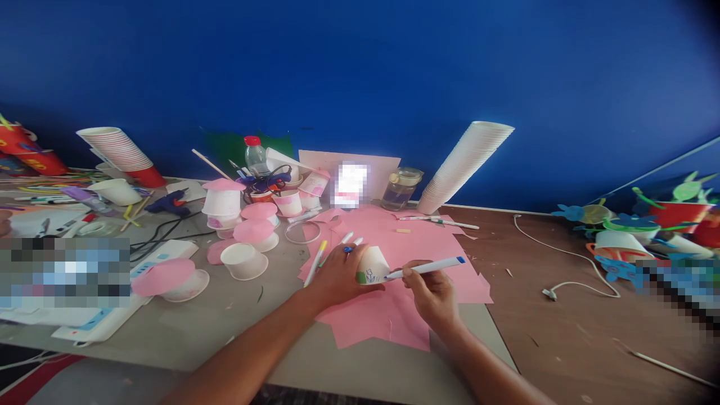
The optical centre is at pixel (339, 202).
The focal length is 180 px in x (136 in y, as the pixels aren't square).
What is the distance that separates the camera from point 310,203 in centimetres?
48.6

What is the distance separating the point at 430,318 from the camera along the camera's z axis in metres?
0.23

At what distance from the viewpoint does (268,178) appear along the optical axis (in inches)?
15.61

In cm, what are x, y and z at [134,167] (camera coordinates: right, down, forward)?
(-56.2, -12.7, 49.0)

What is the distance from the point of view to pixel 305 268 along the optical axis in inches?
14.04

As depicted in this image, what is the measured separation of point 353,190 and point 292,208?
172 millimetres

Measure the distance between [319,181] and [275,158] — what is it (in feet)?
0.41

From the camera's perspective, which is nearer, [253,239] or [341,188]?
[253,239]

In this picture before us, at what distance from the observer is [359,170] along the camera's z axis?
47.7 cm

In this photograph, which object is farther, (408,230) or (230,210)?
(408,230)

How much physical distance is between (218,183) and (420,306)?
420 mm

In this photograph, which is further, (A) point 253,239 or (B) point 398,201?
(B) point 398,201

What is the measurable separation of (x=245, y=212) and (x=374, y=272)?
1.005 feet

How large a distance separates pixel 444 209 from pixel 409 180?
22.6cm

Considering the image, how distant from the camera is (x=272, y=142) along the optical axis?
42.4 cm

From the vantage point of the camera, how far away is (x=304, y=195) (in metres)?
0.47

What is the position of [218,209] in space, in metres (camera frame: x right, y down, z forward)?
(-0.236, 0.018, 0.349)

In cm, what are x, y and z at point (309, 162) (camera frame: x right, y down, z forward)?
(-8.0, -14.3, 47.5)

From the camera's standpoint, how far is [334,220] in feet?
1.53

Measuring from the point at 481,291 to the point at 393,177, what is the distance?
0.35m

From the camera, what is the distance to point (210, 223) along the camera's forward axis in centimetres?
37.1
